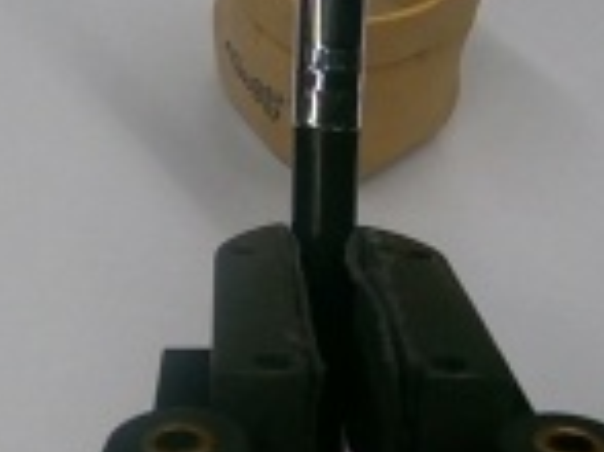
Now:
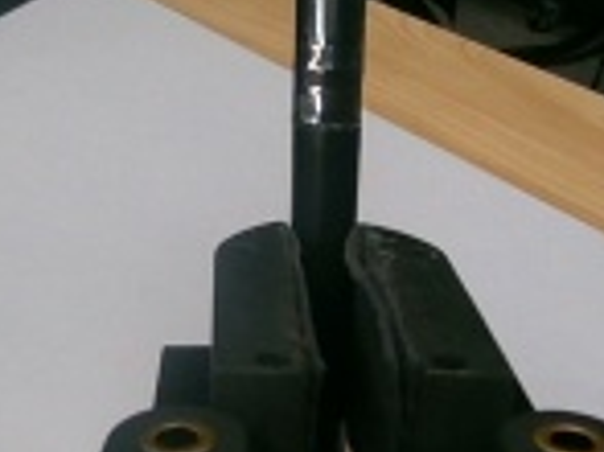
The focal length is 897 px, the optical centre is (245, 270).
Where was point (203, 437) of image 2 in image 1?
on the gripper
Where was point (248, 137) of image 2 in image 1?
out of view
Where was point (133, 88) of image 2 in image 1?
out of view
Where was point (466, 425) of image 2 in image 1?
on the gripper
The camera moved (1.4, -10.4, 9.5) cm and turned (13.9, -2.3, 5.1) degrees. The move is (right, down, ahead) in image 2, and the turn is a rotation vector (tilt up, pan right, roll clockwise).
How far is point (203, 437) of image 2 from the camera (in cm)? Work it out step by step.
Match in image 1: it moves with the camera, so can't triangulate
Depth by eye ≈ 7.3 cm
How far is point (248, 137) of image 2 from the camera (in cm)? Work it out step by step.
Match in image 1: out of view, so can't triangulate
Depth by eye ≈ 40.4 cm
